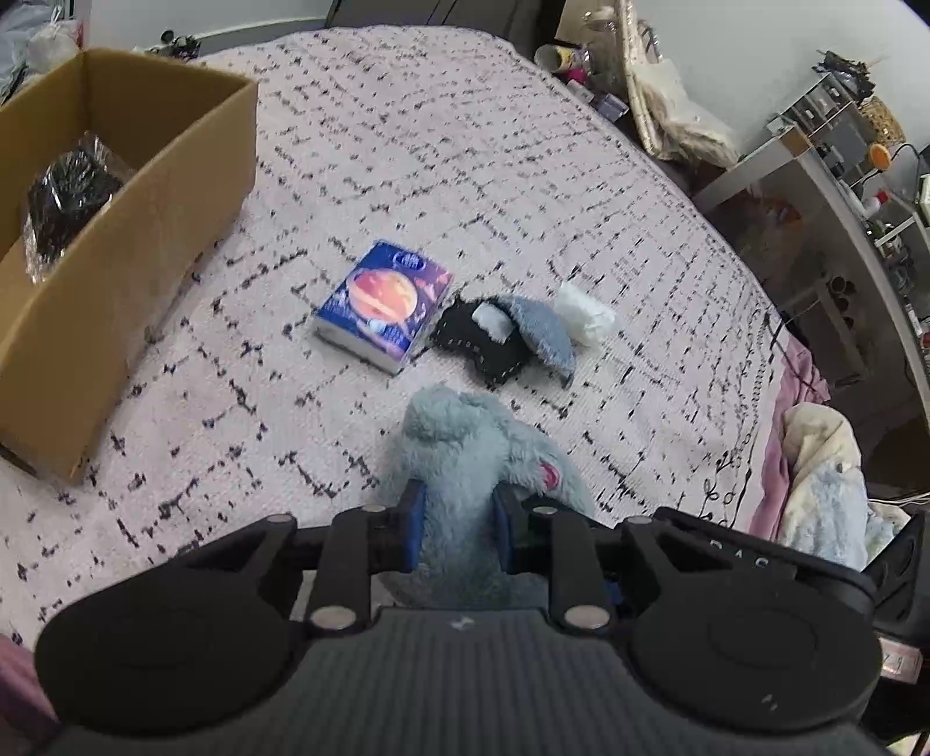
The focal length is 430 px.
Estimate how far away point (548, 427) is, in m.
0.25
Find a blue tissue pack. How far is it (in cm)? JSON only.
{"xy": [387, 303], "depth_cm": 22.8}
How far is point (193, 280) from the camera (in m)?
0.21
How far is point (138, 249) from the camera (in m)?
0.13
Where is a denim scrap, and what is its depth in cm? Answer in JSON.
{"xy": [544, 329], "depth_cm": 24.5}
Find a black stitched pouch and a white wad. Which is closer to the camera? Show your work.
Black stitched pouch: at (483, 343), depth ≈ 24.3 cm
White wad: at (585, 311), depth ≈ 27.1 cm
Depths: 24.3 < 27.1
Closer: black stitched pouch
